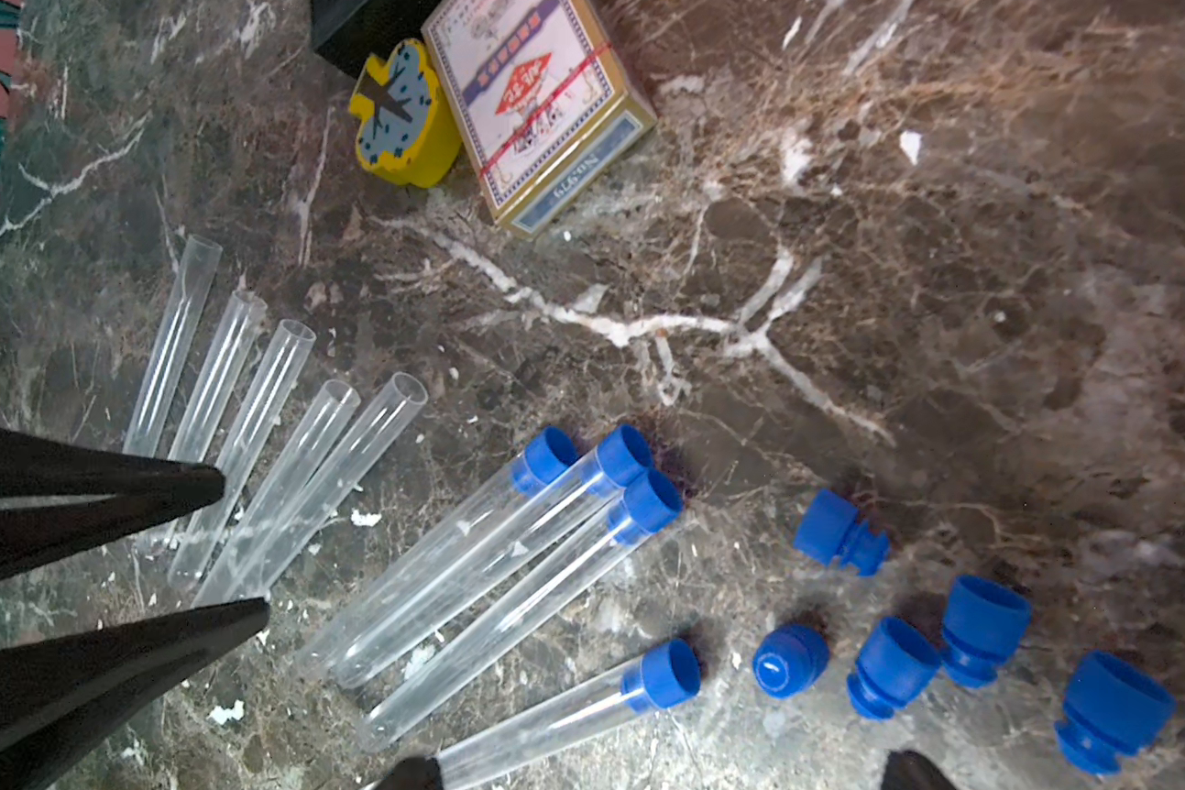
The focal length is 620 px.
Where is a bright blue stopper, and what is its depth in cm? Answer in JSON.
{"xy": [790, 661], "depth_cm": 14.7}
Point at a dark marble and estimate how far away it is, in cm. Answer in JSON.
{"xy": [1108, 141], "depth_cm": 13.8}
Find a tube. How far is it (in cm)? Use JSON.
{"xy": [650, 504], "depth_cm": 17.4}
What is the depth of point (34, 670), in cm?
13.2
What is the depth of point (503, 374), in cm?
22.5
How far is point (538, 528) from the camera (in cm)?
20.8
